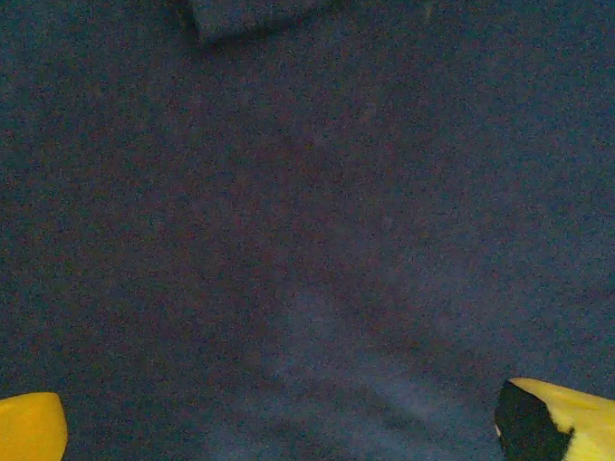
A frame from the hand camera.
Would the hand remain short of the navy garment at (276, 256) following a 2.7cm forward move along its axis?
Yes.
